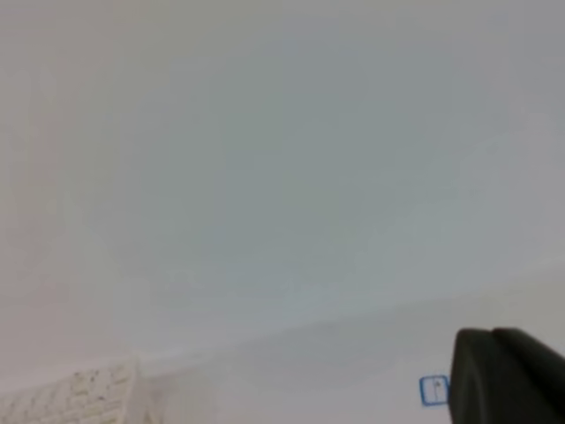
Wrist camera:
Operator: For this image, determine the depth of the surface at <251, 190>.
A: 27.5 centimetres
B: 57.8 centimetres
C: 121.7 centimetres
D: 256.0 centimetres
Robot: B: 57.8 centimetres
Operator: How far is the surface at <201, 353> from the surface at <487, 71>?
A: 75.3 centimetres
B: 43.7 centimetres
Robot: B: 43.7 centimetres
Operator: Is the surface at <145, 162> farther from the camera than the surface at <201, 353>?
A: Yes
B: No
Robot: B: No
Operator: The surface at <487, 71> — depth?
A: 52.3 centimetres
B: 25.6 centimetres
Robot: A: 52.3 centimetres
Operator: Measure the straight-line distance from the surface at <157, 192> to the surface at <251, 190>.
A: 10.0 centimetres
B: 20.1 centimetres
Robot: A: 10.0 centimetres
